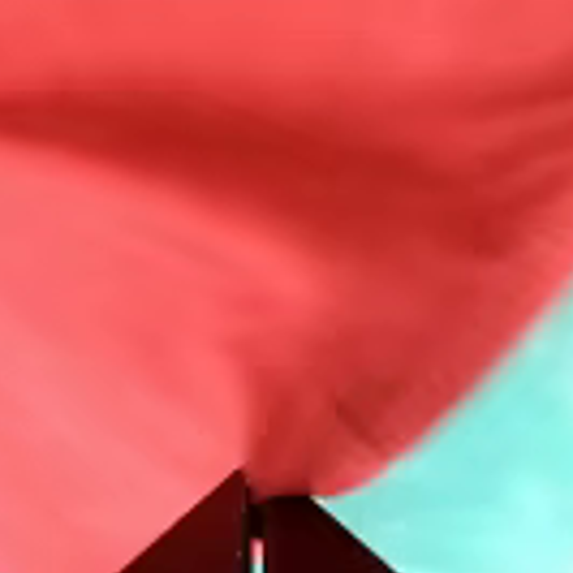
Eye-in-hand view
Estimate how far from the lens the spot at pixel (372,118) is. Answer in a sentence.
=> In this image, the depth of the spot at pixel (372,118) is roughly 0.198 meters.
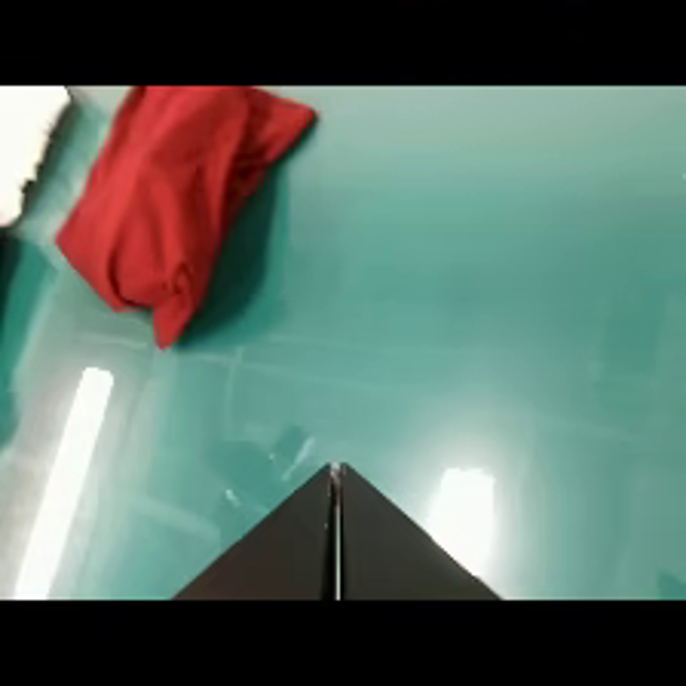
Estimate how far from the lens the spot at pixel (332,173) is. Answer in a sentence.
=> In this image, the depth of the spot at pixel (332,173) is roughly 0.604 meters.
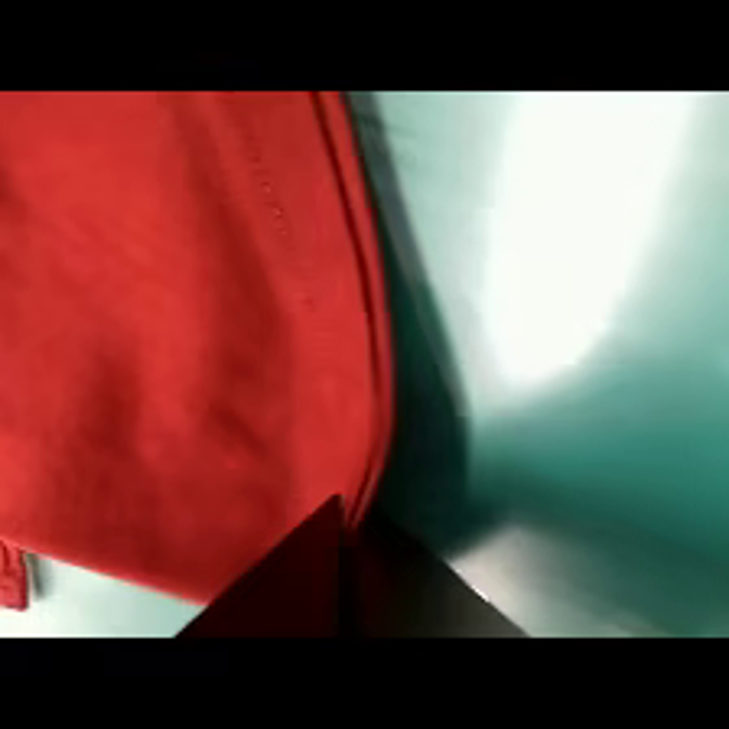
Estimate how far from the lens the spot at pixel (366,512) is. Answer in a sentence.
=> In this image, the depth of the spot at pixel (366,512) is roughly 0.151 meters.
